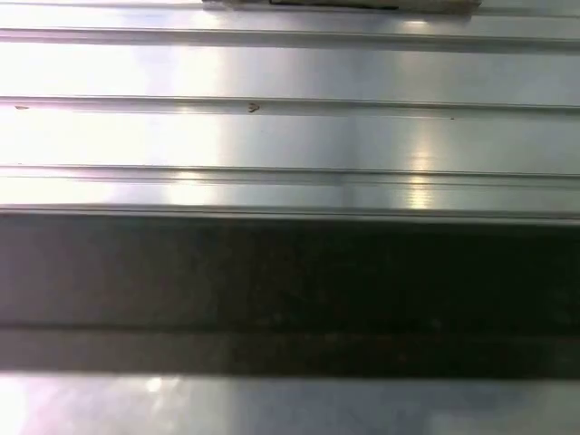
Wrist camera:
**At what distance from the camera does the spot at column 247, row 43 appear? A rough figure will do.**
Somewhere near 20cm.

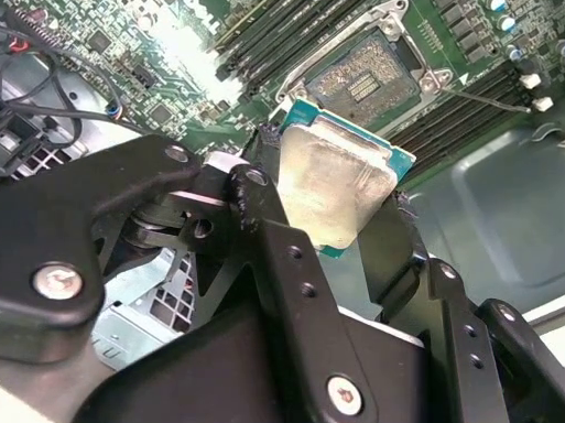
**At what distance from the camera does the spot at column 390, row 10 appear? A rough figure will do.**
Somewhere near 26cm.

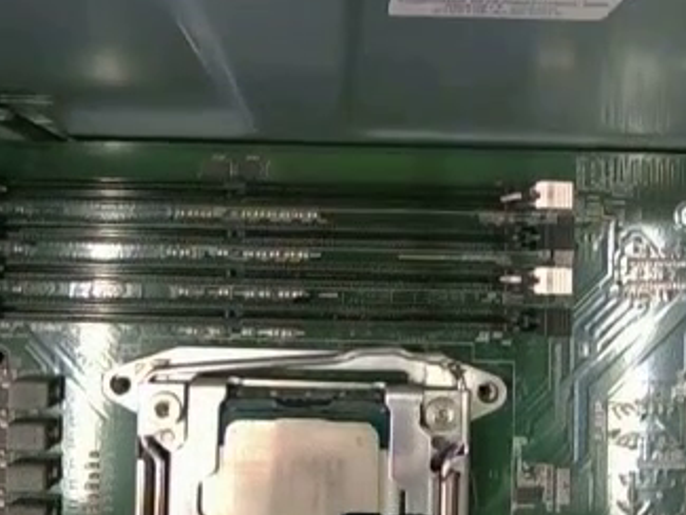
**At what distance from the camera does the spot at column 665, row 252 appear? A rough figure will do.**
Somewhere near 22cm.

